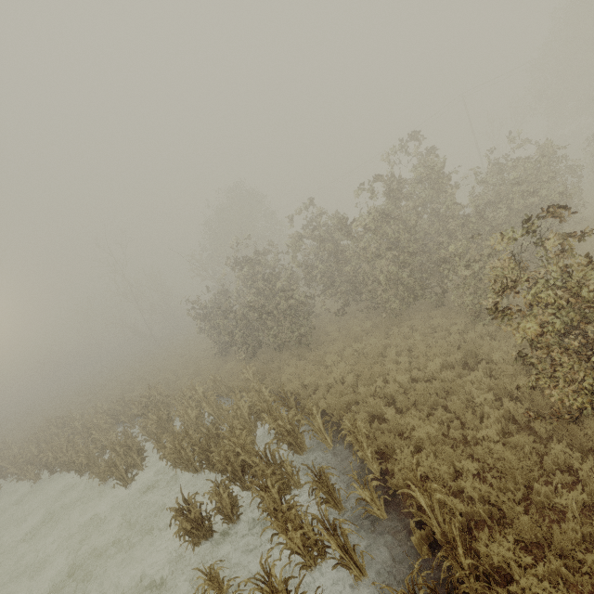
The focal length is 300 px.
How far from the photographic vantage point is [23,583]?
33.5ft

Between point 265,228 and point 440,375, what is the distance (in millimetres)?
30345

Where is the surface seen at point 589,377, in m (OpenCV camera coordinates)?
(4.99, 1.37, 5.06)

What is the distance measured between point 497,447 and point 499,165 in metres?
13.5

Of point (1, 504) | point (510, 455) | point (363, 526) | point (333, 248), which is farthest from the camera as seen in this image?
point (1, 504)

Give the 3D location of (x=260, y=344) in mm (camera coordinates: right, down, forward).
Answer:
(-2239, 2920, 18141)

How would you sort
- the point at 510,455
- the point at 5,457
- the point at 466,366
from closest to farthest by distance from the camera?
the point at 510,455 < the point at 466,366 < the point at 5,457

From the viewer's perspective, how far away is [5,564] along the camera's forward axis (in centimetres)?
1162

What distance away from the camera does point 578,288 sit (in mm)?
4938

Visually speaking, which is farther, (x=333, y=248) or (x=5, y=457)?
(x=5, y=457)

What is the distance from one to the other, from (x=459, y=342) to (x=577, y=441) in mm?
5116

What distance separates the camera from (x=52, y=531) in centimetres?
1231

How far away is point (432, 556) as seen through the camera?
211 inches

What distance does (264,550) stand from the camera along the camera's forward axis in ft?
23.5

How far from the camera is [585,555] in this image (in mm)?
4508

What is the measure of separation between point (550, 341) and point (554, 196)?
32.1 ft

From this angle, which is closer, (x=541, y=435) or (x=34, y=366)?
(x=541, y=435)

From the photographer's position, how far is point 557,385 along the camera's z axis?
18.3 feet

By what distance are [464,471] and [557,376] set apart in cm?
273

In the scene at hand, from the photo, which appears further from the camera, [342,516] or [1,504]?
[1,504]

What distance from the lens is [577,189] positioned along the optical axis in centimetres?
1451

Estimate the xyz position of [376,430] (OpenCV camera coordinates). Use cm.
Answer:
(230, 387, 862)
